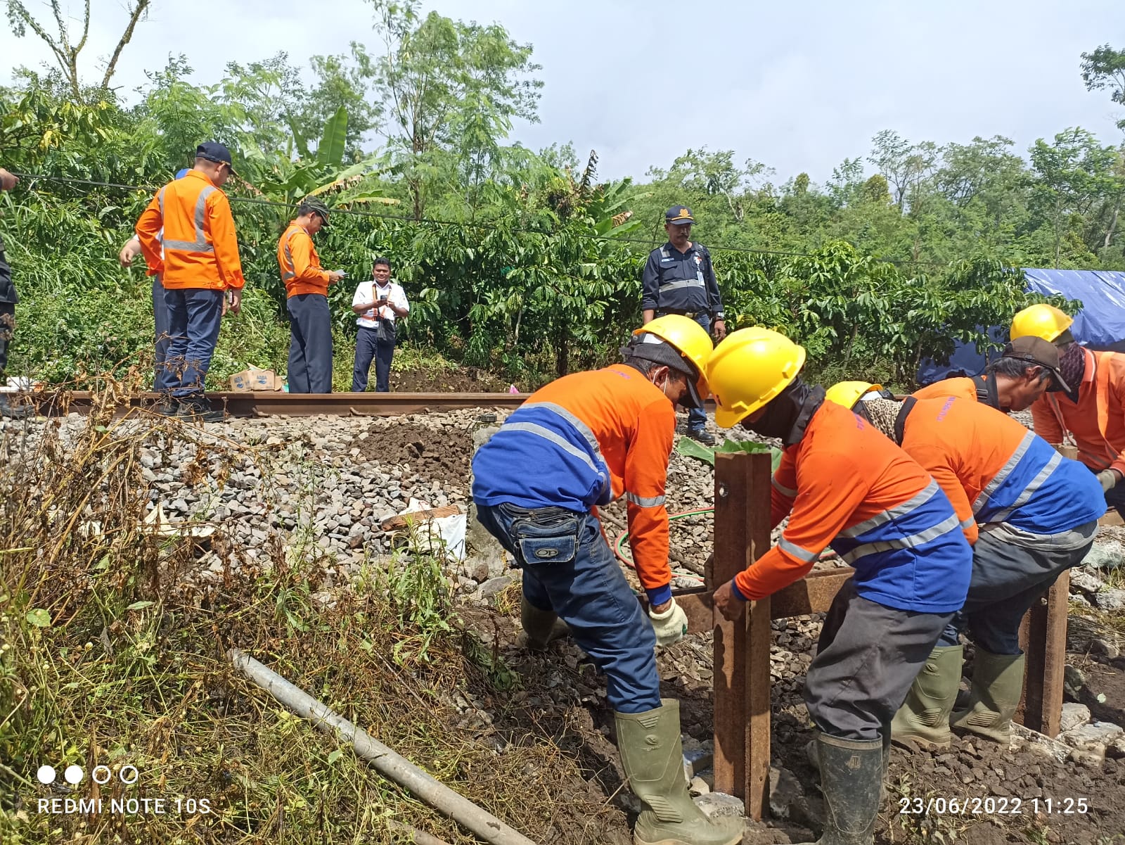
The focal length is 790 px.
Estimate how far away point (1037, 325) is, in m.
4.766
